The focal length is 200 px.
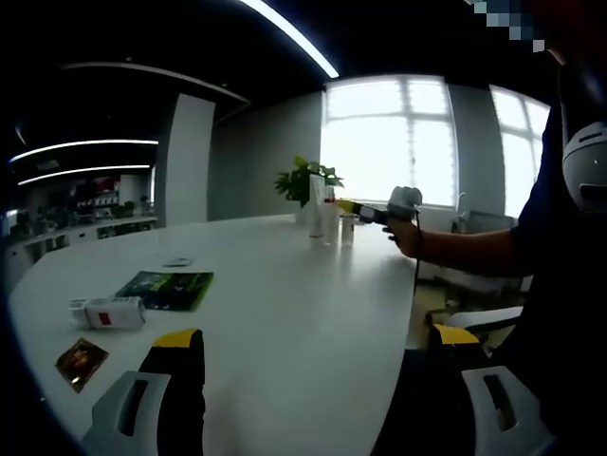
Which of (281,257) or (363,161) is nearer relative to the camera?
(281,257)

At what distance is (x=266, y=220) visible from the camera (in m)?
1.195

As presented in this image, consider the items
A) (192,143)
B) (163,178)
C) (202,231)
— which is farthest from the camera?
(192,143)

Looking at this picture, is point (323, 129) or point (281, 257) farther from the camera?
point (323, 129)

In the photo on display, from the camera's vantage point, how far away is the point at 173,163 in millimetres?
2155

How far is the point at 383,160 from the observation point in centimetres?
218.2

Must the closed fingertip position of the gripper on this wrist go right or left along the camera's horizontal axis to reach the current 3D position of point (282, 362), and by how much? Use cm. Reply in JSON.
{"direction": "left", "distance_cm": 2.3}

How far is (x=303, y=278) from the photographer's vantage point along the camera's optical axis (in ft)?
1.068

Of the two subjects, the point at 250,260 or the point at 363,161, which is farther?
the point at 363,161

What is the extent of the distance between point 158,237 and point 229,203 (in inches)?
110.77

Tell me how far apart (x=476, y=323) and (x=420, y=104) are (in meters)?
2.586

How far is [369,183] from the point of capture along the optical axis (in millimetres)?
2322

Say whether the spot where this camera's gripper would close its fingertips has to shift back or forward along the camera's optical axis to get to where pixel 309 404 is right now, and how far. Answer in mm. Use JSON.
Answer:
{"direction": "back", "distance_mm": 23}

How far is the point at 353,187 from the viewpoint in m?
2.429

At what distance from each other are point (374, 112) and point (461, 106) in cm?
116.9

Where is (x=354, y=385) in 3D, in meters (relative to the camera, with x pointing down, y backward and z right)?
(0.106, -0.118, 0.030)

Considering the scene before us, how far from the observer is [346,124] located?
2.309 metres

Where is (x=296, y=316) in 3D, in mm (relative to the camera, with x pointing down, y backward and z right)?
(86, -215, -18)

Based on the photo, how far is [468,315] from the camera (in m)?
0.292

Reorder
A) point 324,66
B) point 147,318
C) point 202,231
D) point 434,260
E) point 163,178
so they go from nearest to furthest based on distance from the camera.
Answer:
1. point 147,318
2. point 434,260
3. point 202,231
4. point 324,66
5. point 163,178

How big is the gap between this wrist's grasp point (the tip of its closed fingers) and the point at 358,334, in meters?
0.086

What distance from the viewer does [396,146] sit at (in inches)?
81.48

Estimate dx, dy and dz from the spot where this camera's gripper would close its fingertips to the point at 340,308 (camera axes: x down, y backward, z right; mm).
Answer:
(32, -111, 36)

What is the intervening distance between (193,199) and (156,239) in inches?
95.10

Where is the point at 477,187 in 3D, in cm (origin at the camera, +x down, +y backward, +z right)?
(-59.0, -164.7, 185.0)

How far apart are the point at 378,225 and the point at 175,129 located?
2.896 metres

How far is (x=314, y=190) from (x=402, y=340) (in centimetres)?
39.5
